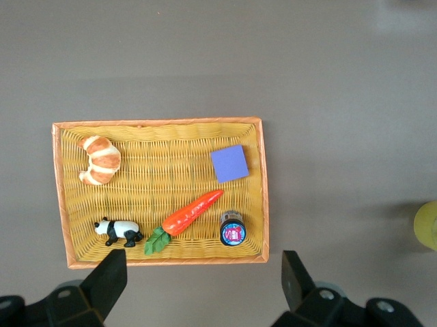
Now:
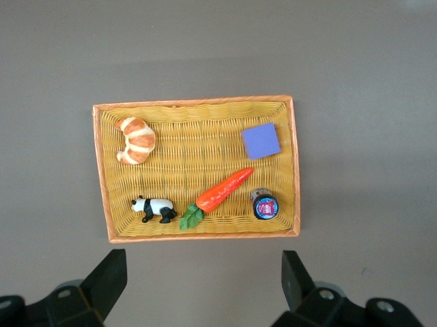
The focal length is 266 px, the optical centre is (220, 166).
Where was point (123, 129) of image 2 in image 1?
[85, 148]
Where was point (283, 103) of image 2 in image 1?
[252, 125]
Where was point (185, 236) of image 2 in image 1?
[149, 261]
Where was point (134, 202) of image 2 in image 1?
[97, 225]
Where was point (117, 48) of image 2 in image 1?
[82, 62]
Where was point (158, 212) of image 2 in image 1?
[122, 236]
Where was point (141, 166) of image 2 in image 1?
[105, 186]
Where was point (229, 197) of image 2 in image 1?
[197, 220]
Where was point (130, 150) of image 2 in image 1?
[92, 170]
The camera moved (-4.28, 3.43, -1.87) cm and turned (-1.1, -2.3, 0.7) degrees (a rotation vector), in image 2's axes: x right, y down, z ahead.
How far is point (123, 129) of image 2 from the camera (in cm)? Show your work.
Same point in image 1: (85, 148)
Lens distortion: small
Without the rotation = (85, 148) rotated by (1.1, 2.3, -0.7) degrees = (98, 145)
Parallax in x = 98 - 123 = -25 px
Pixels from centre = 98 - 220 = -122 px
Depth = (focal length * move right - pixels from centre * move ahead) / parallax = (266 * (-4.28) - (-122) * (-1.87)) / (-25) = (-1138.48 - 228.14) / (-25) = -1366.62 / (-25) = 54.7 cm
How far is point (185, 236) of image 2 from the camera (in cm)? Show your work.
Same point in image 1: (149, 261)
Lens distortion: small
Without the rotation = (149, 261) rotated by (1.1, 2.3, -0.7) degrees = (162, 255)
Parallax in x = 162 - 185 = -23 px
Pixels from centre = 162 - 220 = -58 px
Depth = (focal length * move right - pixels from centre * move ahead) / parallax = (266 * (-4.28) - (-58) * (-1.87)) / (-23) = (-1138.48 - 108.46) / (-23) = -1246.94 / (-23) = 54.2 cm
